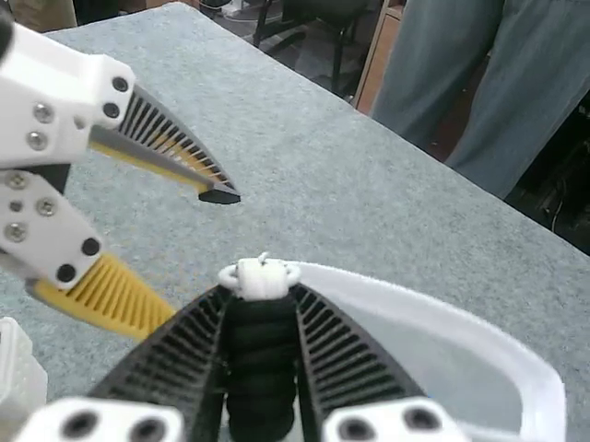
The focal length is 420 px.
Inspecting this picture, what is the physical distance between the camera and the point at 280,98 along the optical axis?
0.60 meters

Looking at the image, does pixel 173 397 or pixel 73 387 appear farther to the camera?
pixel 73 387

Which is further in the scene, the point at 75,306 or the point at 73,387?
the point at 73,387

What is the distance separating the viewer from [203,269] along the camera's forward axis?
388 millimetres

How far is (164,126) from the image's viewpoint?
0.17 m

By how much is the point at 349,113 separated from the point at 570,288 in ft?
1.13

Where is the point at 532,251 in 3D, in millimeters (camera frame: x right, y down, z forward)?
(272, 41, 471)

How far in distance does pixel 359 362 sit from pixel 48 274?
0.10m

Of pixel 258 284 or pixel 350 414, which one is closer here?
pixel 350 414

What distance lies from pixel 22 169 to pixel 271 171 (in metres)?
0.37

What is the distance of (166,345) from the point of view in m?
0.10

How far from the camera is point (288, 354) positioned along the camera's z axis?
0.12 metres

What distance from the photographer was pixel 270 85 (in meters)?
0.62

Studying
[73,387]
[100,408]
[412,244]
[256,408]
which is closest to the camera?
[100,408]

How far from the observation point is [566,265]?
1.522 feet

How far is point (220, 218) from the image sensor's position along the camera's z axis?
428 mm

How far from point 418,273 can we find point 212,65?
428mm

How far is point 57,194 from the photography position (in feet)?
0.43

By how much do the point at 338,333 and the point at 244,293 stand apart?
3.2 centimetres

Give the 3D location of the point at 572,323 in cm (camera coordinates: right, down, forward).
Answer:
(27.5, 10.5, 40.8)

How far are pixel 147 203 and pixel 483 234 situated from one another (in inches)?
14.55

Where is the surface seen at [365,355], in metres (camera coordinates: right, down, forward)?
(0.017, 0.032, 0.096)

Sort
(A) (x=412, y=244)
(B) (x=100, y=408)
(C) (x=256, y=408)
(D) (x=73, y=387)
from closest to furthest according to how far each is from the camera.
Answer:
(B) (x=100, y=408) < (C) (x=256, y=408) < (D) (x=73, y=387) < (A) (x=412, y=244)
